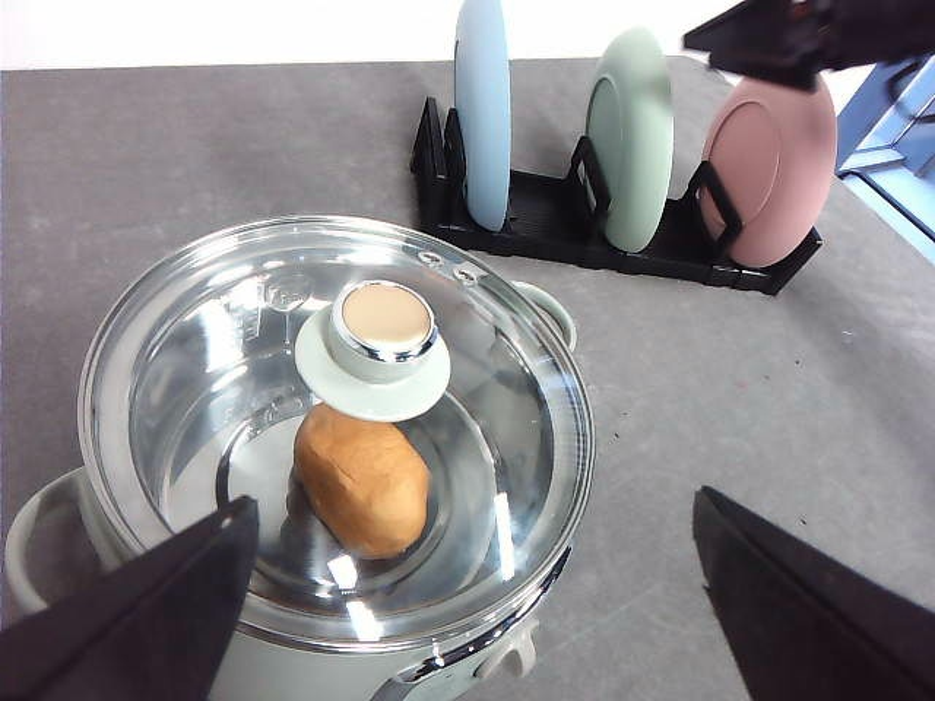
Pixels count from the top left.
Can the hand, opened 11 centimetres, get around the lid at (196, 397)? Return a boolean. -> False
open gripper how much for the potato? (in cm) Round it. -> Roughly 9 centimetres.
